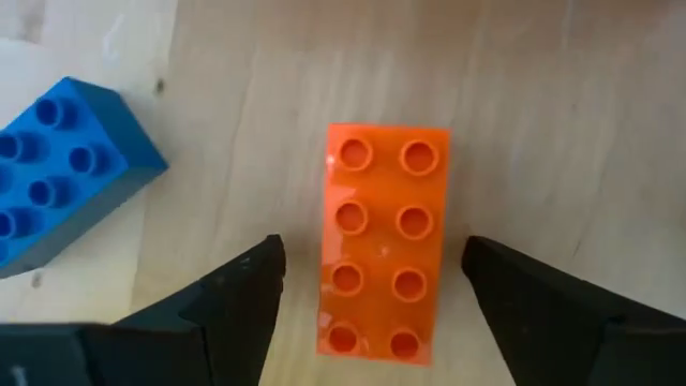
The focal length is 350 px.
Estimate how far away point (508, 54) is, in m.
0.088
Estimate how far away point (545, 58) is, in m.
0.088
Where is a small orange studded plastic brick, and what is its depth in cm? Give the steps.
Pixel: (383, 238)
Endpoints: (376, 359), (388, 126)
Span in the image = sqrt((388 - 376)^2 + (359 - 126)^2) = 233 px
True span ≈ 5.5 cm
Depth = focal length * true span / span in the image = 350 * 5.5 / 233 = 8.3 cm
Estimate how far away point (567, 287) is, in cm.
7.0
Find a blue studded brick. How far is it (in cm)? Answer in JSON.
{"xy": [59, 166], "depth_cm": 9.2}
